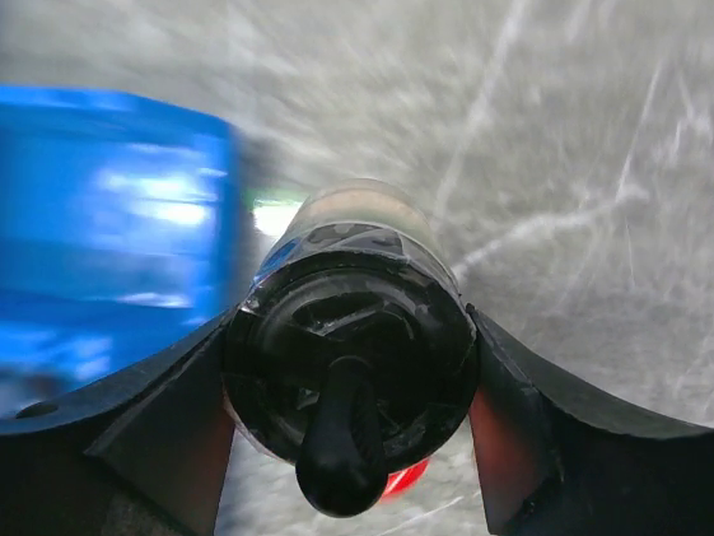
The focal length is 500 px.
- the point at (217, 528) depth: 40.3cm
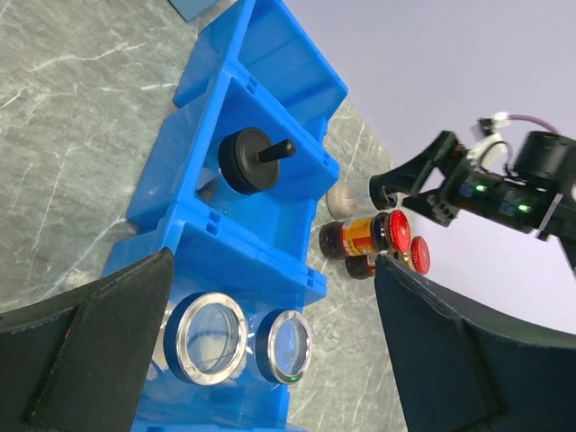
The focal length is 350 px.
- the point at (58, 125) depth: 30.5cm
